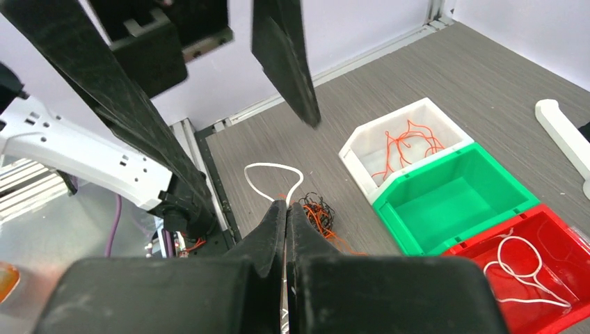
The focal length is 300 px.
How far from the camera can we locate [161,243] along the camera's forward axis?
0.556 meters

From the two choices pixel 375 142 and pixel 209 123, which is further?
pixel 209 123

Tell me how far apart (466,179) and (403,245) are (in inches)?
6.93

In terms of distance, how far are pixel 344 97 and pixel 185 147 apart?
0.381m

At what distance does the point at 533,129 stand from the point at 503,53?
0.227 meters

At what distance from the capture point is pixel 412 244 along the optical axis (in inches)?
16.75

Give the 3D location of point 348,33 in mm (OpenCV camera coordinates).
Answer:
(147, -353, 773)

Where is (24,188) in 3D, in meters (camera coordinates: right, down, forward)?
(-0.646, 0.042, 0.721)

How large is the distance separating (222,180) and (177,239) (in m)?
0.141

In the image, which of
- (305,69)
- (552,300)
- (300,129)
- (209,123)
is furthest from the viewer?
(209,123)

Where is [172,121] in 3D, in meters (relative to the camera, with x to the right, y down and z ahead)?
(-0.293, -0.122, 0.744)

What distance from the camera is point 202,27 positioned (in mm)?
179

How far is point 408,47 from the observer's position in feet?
2.435

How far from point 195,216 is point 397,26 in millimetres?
732

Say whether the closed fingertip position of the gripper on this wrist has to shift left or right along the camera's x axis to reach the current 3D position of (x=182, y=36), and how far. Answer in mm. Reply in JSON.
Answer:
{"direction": "left", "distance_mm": 61}

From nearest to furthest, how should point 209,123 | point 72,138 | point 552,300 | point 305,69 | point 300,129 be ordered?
1. point 305,69
2. point 72,138
3. point 552,300
4. point 300,129
5. point 209,123

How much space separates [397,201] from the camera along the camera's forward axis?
0.488m

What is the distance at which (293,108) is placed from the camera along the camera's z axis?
204 mm

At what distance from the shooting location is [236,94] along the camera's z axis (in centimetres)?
76.3

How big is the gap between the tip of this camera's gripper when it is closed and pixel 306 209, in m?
0.360

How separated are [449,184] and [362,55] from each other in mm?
441

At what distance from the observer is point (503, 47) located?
0.676m

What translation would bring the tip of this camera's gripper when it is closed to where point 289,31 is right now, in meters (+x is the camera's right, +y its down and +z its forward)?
(0.002, -0.095, 0.017)

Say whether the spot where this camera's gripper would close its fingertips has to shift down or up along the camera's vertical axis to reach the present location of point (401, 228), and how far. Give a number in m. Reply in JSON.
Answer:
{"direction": "down", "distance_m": 0.067}

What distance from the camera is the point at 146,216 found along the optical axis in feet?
1.969

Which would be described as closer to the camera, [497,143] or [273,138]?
[497,143]
